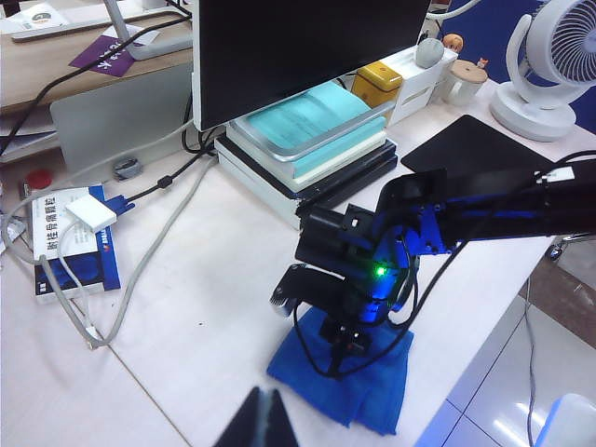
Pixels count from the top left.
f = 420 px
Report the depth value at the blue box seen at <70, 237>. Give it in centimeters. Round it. about 59 cm
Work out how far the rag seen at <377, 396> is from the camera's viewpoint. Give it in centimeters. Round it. about 52 cm
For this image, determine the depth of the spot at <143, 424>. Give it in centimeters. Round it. about 47 cm
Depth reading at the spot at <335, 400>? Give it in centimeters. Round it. about 51 cm
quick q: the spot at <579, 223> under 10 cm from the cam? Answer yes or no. no
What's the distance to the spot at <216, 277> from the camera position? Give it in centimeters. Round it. about 62 cm
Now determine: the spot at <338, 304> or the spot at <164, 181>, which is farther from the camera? the spot at <164, 181>
